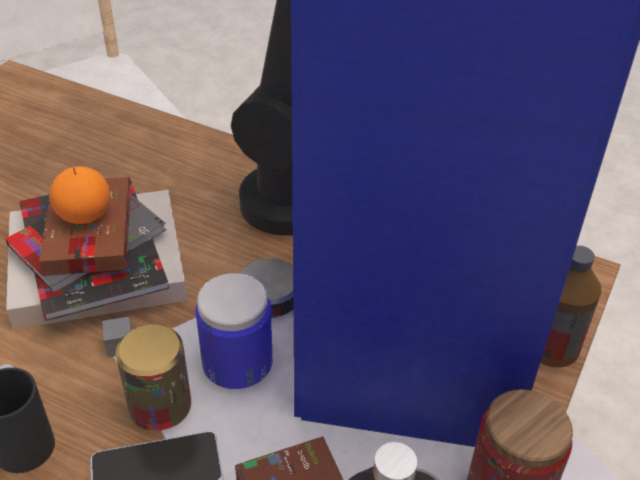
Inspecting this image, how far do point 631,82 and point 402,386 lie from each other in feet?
7.21

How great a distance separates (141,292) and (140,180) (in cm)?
28.9

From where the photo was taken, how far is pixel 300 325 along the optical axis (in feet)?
2.89

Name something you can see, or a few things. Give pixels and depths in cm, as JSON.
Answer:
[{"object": "box", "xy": [90, 238], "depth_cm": 108.2}, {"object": "jar", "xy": [234, 330], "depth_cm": 94.8}]

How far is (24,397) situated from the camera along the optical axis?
94.5cm

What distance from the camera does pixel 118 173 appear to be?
132.6cm

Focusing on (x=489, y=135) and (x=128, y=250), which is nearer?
(x=489, y=135)

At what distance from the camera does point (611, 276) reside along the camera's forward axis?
1.18 m

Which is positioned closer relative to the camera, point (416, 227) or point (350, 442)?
point (416, 227)

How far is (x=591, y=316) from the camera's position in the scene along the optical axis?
1.01 meters

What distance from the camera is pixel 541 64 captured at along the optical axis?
629 mm

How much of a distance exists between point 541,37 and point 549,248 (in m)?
0.21

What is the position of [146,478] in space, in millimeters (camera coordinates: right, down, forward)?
(-190, 261, 922)

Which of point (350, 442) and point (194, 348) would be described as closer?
point (350, 442)

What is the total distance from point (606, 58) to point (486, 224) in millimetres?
184

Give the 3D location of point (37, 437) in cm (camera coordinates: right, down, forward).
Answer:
(-30.7, 21.5, 91.5)

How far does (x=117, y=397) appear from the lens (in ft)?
3.32

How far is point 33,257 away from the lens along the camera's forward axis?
3.588 ft
